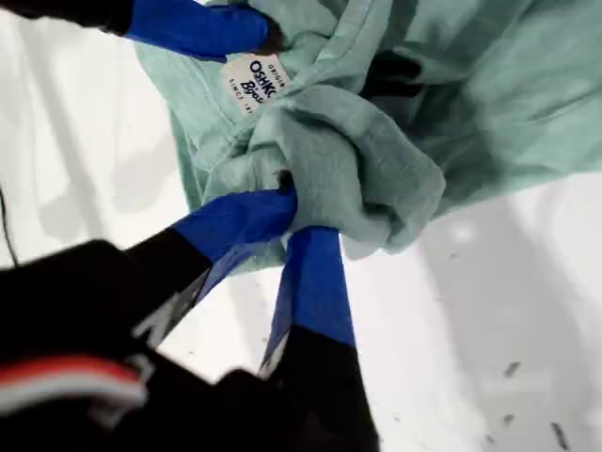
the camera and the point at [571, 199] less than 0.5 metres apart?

Yes

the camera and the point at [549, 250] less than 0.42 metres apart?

Yes

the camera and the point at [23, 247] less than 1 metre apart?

Yes

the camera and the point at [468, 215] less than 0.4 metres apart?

Yes

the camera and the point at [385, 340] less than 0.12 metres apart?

No

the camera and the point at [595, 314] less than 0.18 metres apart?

No

